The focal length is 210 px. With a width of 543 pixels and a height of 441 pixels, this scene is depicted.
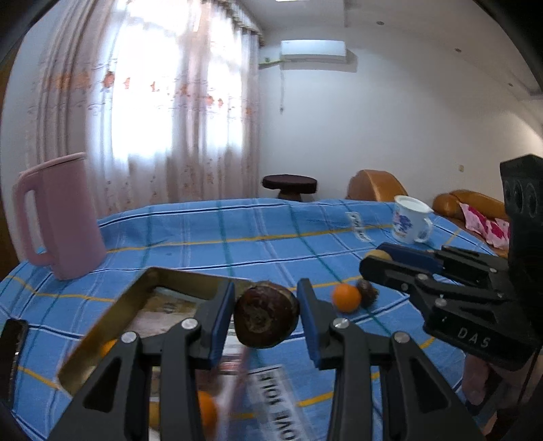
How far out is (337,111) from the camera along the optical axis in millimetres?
2081

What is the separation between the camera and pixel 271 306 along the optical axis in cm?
10.6

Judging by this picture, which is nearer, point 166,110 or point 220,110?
point 166,110

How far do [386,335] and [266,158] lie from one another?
2560 millimetres

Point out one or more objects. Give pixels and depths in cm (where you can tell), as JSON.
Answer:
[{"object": "pink jug", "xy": [59, 217]}, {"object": "dark brown round fruit", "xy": [266, 317], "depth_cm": 10.5}, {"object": "orange fruit", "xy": [207, 412]}, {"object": "gold tin tray", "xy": [102, 326], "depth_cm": 13.6}, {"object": "dark phone", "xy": [12, 353]}]

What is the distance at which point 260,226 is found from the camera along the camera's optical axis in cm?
42.7

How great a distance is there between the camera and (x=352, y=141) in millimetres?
2175

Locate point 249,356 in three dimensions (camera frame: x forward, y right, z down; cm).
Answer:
(17.9, -1.6, 12.4)

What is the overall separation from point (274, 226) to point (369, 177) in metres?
1.244

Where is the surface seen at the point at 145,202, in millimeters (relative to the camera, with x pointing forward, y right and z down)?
(1089, -723, -179)

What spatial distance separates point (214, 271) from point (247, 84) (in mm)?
2307

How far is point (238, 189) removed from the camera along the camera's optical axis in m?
2.168

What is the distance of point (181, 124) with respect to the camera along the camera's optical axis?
1.163m

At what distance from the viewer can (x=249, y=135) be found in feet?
7.170

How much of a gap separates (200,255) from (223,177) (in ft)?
5.410

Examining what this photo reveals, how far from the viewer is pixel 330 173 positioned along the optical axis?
2.395 m

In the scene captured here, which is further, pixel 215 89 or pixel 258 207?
pixel 215 89
